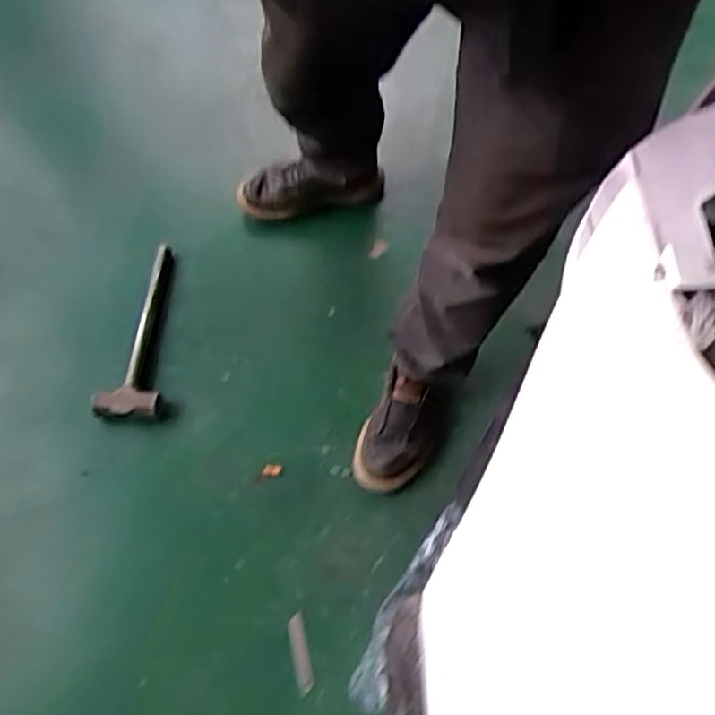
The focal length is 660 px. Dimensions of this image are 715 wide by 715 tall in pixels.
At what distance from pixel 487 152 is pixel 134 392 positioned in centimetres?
68.9

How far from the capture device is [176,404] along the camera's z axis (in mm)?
1072

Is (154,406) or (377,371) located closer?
(154,406)

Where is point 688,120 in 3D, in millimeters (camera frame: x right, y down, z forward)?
(259, -186, 534)

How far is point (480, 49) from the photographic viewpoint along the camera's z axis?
56.0 centimetres

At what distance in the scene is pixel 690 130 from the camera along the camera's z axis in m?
0.527

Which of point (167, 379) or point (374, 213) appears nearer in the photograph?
point (167, 379)

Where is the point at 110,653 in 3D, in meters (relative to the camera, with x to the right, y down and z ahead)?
(-0.337, 0.404, 0.885)

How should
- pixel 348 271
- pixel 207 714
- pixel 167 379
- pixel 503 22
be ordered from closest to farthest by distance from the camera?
pixel 503 22, pixel 207 714, pixel 167 379, pixel 348 271

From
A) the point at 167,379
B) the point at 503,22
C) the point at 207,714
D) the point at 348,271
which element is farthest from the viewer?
the point at 348,271

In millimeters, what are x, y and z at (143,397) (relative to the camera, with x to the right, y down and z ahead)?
(-340, 63, 1036)

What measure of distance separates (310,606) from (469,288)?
0.516 m

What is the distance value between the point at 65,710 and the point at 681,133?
3.065ft

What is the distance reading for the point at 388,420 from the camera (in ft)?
3.288

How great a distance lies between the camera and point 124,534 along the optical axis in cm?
96.0

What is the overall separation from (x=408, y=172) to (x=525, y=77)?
0.754m

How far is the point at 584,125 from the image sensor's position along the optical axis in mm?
552

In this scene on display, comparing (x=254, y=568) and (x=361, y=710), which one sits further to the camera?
(x=254, y=568)

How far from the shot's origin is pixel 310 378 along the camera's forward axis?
3.672 feet

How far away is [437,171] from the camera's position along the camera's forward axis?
4.142ft

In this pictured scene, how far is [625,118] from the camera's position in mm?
554

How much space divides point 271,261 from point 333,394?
25.8 centimetres

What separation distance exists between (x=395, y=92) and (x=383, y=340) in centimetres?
46.2
